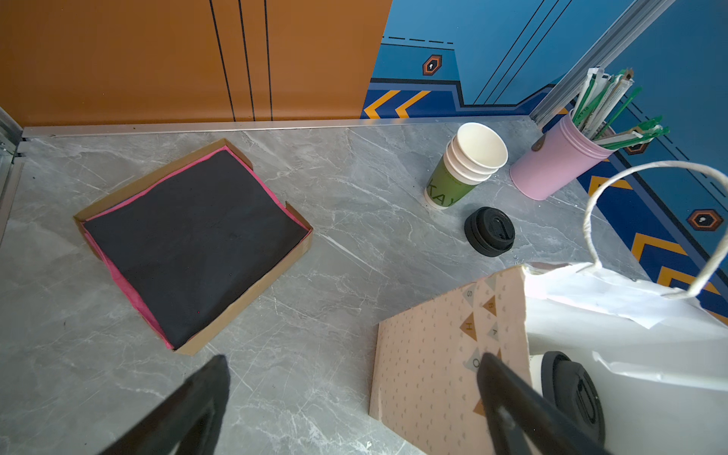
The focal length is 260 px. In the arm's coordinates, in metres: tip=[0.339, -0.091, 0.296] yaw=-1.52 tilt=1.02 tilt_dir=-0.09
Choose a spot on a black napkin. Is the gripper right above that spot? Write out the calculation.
Black napkin: at (193, 240)
Where the gripper would land: (306, 381)
Error right in the image: about -0.164 m
Error up in the image: about 0.149 m
Image right, in the arm's axes = (cos(yaw), sin(yaw)) = (cos(-1.52), sin(-1.52)) = (0.051, -0.999)
Image up, in the arm's axes = (-sin(yaw), cos(yaw)) = (0.999, 0.051)
Move = error right * image right + error up * image up = -0.164 * (0.051, -0.999) + 0.149 * (0.999, 0.051) = (0.140, 0.171) m
Target = tip + move = (0.339, -0.091) + (0.140, 0.171) = (0.479, 0.080) m
Distance to move = sqrt(0.140^2 + 0.171^2) = 0.221 m
Lined up (within 0.02 m)? 0.221 >= 0.02, so no
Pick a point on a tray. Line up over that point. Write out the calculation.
Tray: at (252, 295)
Where the gripper would land: (306, 381)
Error right in the image: about -0.080 m
Error up in the image: about 0.089 m
Image right, in the arm's axes = (cos(yaw), sin(yaw)) = (cos(-1.52), sin(-1.52)) = (0.051, -0.999)
Image up, in the arm's axes = (-sin(yaw), cos(yaw)) = (0.999, 0.051)
Move = error right * image right + error up * image up = -0.080 * (0.051, -0.999) + 0.089 * (0.999, 0.051) = (0.085, 0.084) m
Target = tip + move = (0.339, -0.091) + (0.085, 0.084) = (0.424, -0.007) m
Distance to move = sqrt(0.085^2 + 0.084^2) = 0.120 m
Lined up already (within 0.02 m)? 0.120 >= 0.02, so no
